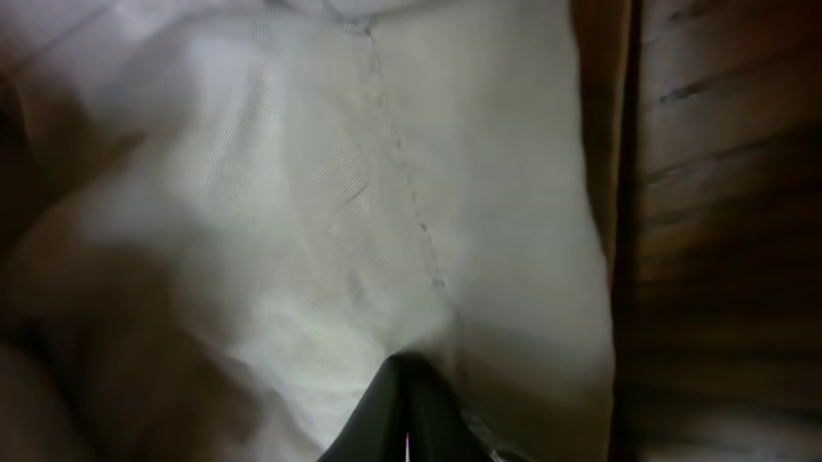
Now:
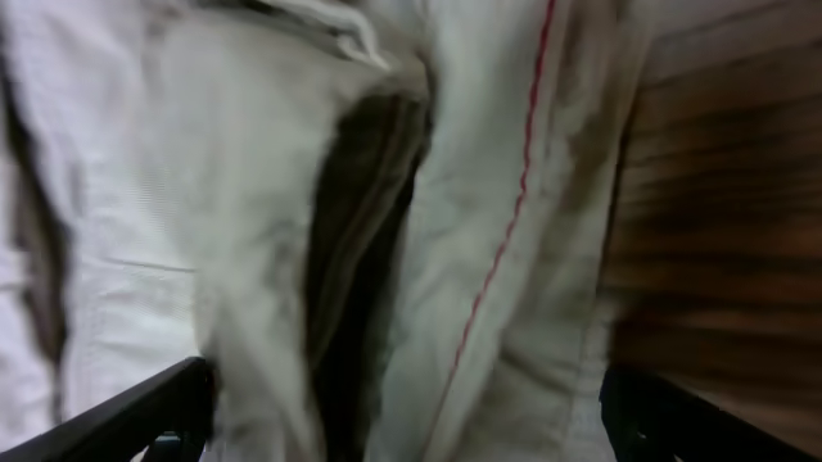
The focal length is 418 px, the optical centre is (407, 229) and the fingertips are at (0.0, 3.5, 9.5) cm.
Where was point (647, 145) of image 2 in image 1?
[677, 191]
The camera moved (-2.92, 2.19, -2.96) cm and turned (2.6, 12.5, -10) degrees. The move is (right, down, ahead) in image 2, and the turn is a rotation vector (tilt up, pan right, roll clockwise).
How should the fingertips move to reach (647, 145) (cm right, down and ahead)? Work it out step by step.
In image 1: (677, 191)
Lens distortion: small
With the camera's turn undone = (677, 191) rotated by (-2.6, -12.5, 10) degrees = (563, 248)
Parallax in y = 248 - 145 = 103 px
Pixels from centre = 248 - 229 = 19 px
Depth = (focal length * move down - pixels from centre * move ahead) / parallax = (418 * 2.19 - 19 * (-2.96)) / 103 = (915.42 - (-56.24)) / 103 = 971.66 / 103 = 9.4 cm
Right of the camera = (x - centre x) * depth / focal length = (647 - 407) * 9.4 / 418 = 5.4 cm
Down from the camera = (y - centre y) * depth / focal length = (145 - 229) * 9.4 / 418 = -1.9 cm
From the fingertips = (right, down, depth) - fingertips = (5.4, -1.9, 9.4) - (0.0, 3.5, 9.5) = (5.4, -5.4, -0.1) cm
Would the fingertips close on that exact spot? no
